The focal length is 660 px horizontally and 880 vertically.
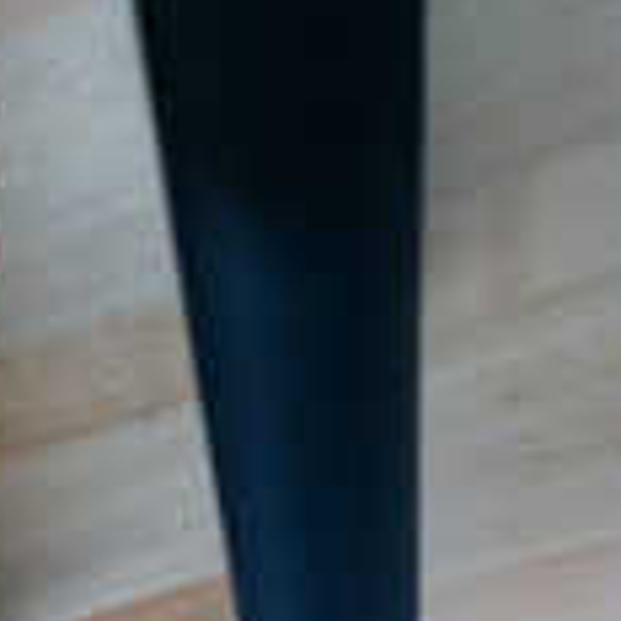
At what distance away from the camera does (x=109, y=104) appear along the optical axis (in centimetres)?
18.1

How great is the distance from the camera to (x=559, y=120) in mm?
199

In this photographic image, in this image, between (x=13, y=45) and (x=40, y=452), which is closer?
(x=13, y=45)

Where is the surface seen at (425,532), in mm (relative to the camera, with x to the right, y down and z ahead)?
(48, 70, 277)

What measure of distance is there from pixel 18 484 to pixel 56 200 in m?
0.095

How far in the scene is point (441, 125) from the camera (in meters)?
0.197

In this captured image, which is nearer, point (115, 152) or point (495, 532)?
point (115, 152)

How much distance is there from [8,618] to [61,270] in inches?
5.51

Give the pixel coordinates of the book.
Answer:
(297,323)

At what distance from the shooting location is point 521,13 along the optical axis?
0.184 metres

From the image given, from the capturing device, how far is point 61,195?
193mm

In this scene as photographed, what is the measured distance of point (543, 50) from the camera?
0.620 ft

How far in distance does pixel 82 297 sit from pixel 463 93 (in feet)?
0.411

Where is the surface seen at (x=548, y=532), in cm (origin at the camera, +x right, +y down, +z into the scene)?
(10.1, 7.1, 28.3)

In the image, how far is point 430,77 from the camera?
0.188m

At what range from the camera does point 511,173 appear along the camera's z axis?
0.675 ft

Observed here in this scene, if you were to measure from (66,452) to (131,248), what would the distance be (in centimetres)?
7.3
